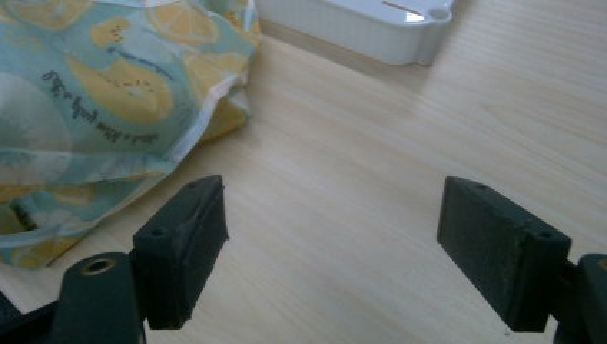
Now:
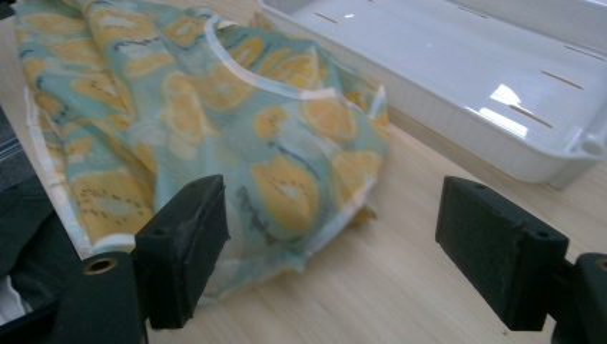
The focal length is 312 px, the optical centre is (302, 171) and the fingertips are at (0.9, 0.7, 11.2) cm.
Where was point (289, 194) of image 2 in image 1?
[134, 92]
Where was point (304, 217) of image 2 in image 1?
[152, 112]
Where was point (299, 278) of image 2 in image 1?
[172, 183]
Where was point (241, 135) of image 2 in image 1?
[76, 46]
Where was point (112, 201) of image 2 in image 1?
out of view
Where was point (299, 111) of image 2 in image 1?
[146, 19]
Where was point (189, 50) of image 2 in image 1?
out of view
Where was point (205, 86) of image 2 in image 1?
[40, 11]
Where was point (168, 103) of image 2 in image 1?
out of view
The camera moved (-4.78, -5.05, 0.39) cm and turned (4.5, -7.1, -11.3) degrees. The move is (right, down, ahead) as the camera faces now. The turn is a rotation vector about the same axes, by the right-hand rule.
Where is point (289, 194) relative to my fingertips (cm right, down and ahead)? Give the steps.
Match in image 1: (134, 92)
Lens distortion: small
With the camera's turn undone = (134, 92) rotated by (-4.5, 7.1, 11.3) degrees = (198, 96)
Parallax in y = 96 - 194 = -98 px
Pixels from centre = 96 - 171 = -75 px
Depth = (focal length · move down - pixels from centre · move ahead) / parallax = (312 · (-5.05) - (-75) · 0.39) / (-98) = (-1575.6 - (-29.25)) / (-98) = -1546.35 / (-98) = 15.8 cm
Right of the camera = (x - centre x) · depth / focal length = (289 - 302) · 15.8 / 312 = -0.7 cm
Down from the camera = (y - centre y) · depth / focal length = (194 - 171) · 15.8 / 312 = 1.2 cm
Offset = (right, down, depth) - fingertips = (-0.7, 1.2, 15.8) - (0.9, 0.7, 11.2) = (-1.6, 0.5, 4.6) cm
Would the fingertips close on that exact spot? no
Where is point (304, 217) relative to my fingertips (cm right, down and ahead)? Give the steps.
Match in image 1: (152, 112)
Lens distortion: small
With the camera's turn undone = (152, 112) rotated by (-4.5, 7.1, 11.3) degrees = (210, 116)
Parallax in y = 116 - 217 = -101 px
Pixels from centre = 116 - 171 = -55 px
Depth = (focal length · move down - pixels from centre · move ahead) / parallax = (312 · (-5.05) - (-55) · 0.39) / (-101) = (-1575.6 - (-21.45)) / (-101) = -1554.15 / (-101) = 15.4 cm
Right of the camera = (x - centre x) · depth / focal length = (304 - 302) · 15.4 / 312 = 0.1 cm
Down from the camera = (y - centre y) · depth / focal length = (217 - 171) · 15.4 / 312 = 2.3 cm
Offset = (right, down, depth) - fingertips = (0.1, 2.3, 15.4) - (0.9, 0.7, 11.2) = (-0.8, 1.6, 4.2) cm
Would the fingertips close on that exact spot? no
